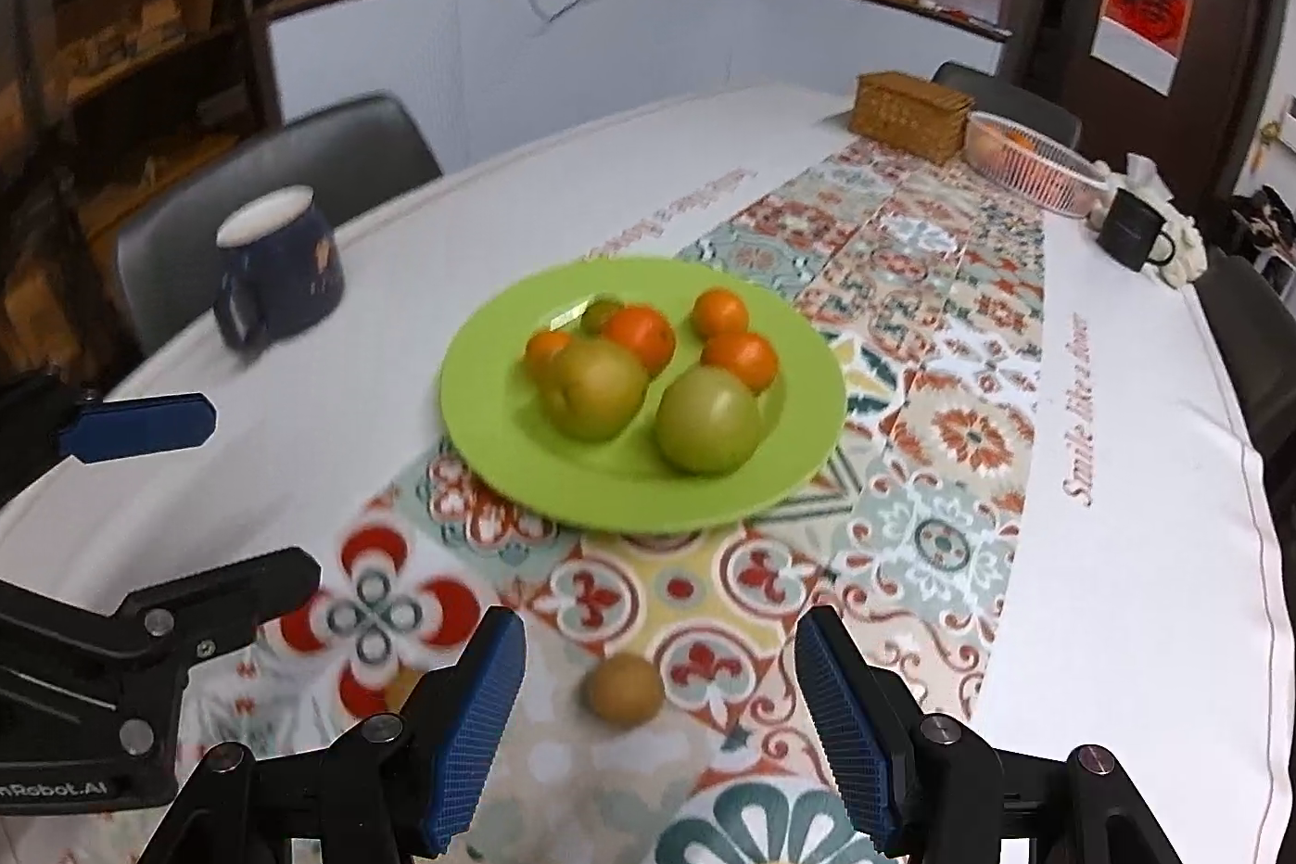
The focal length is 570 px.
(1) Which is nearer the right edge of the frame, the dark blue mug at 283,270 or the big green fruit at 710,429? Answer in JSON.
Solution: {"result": "the big green fruit"}
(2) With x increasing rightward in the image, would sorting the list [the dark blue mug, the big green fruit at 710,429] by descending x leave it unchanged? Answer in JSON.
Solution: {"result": "no"}
